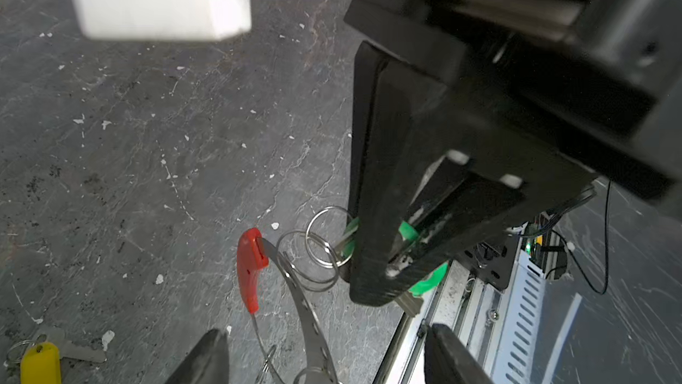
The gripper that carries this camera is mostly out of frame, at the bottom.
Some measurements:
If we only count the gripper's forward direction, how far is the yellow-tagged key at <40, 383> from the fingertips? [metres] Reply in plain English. Looking down the gripper's axis, the fingertips are behind the yellow-tagged key at <40, 383> by 0.096 metres.
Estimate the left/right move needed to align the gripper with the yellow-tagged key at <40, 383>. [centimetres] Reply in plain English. The left/right displacement of the yellow-tagged key at <40, 383> relative to the tool tip is 19.6 centimetres left.
